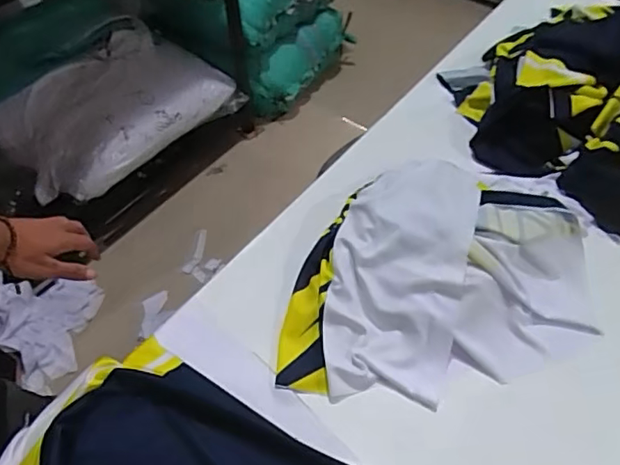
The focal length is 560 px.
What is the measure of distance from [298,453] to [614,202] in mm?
493

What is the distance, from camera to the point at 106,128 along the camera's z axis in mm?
1746

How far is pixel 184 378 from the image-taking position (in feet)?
1.97

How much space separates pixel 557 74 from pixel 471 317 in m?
0.37

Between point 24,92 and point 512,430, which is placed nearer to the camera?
point 512,430

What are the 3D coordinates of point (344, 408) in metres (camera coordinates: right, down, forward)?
(0.037, 0.184, 0.584)

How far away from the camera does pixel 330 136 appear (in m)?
2.00

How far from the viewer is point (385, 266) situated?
2.109ft

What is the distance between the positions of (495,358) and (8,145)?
185.0cm

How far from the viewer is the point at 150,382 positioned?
1.945 ft

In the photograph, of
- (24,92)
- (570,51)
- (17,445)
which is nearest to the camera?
(17,445)

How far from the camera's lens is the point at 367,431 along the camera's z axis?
0.58 m

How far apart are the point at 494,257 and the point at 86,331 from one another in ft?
4.19

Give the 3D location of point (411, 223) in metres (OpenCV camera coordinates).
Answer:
(0.119, -0.011, 0.649)

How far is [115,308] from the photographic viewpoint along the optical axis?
1.61 metres

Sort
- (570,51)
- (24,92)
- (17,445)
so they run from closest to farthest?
(17,445) < (570,51) < (24,92)

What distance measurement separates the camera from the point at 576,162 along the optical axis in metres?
0.72

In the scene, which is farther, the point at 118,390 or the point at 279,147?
the point at 279,147

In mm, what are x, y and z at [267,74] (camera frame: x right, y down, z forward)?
(-149, -554, 1960)

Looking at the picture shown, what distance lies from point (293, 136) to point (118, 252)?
0.72 m

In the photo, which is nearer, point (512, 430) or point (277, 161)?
point (512, 430)

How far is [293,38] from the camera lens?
6.429 feet

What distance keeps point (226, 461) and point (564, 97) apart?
621 millimetres
